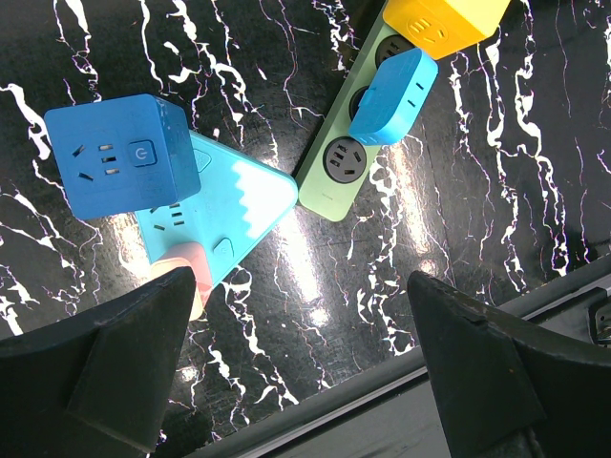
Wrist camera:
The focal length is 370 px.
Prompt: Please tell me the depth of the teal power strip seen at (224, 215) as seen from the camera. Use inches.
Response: That's 10.5 in.

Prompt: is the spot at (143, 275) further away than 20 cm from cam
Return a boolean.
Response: true

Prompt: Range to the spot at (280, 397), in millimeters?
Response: The spot at (280, 397) sits about 348 mm away.

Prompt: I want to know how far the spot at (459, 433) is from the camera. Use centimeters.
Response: It's about 10.3 cm away.

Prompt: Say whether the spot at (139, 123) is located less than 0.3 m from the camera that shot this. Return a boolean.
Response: true

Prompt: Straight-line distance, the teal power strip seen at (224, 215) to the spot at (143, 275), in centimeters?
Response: It comes to 9.1 cm.

